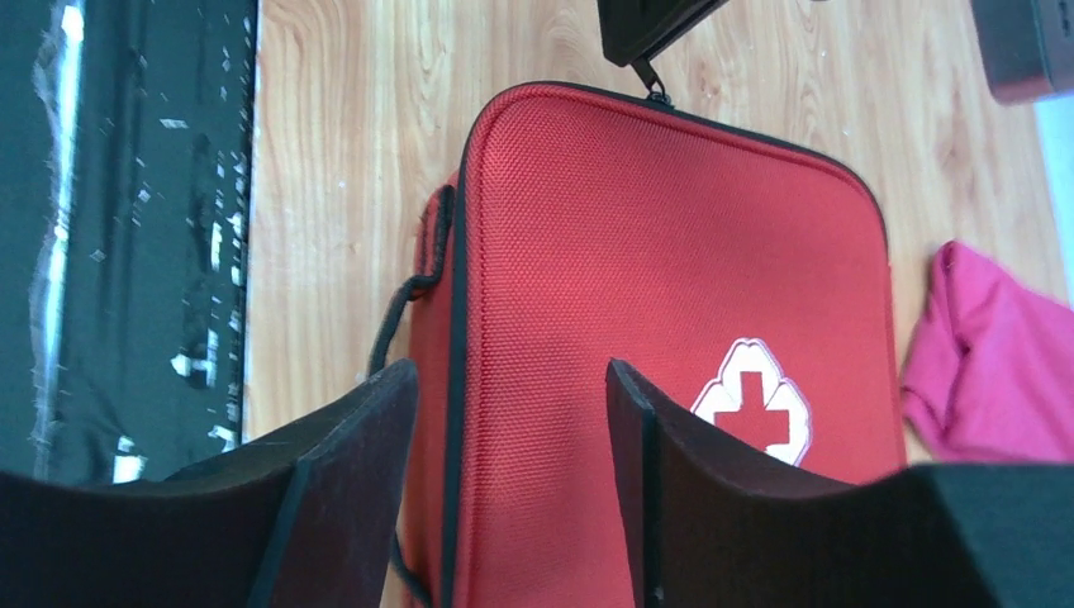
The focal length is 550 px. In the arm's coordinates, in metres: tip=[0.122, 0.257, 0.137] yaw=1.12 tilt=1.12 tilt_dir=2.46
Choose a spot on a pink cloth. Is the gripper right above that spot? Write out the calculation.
Pink cloth: pixel (989, 361)
Where the gripper would land: (483, 376)
Offset right in the image: about 0.420 m
Offset up in the image: about 0.025 m
Image right, in the arm's axes = (cos(yaw), sin(yaw)) = (cos(1.12), sin(1.12)) = (0.436, 0.900)
Image up, in the arm's axes = (-sin(yaw), cos(yaw)) = (-0.900, 0.436)
Move = offset right * image right + offset up * image up = 0.420 * (0.436, 0.900) + 0.025 * (-0.900, 0.436) = (0.161, 0.389) m
Goal = tip + move = (0.122, 0.257) + (0.161, 0.389) = (0.283, 0.646) m
Distance to move = sqrt(0.161^2 + 0.389^2) = 0.421 m
Lined up (within 0.02 m)? 0.421 >= 0.02, so no
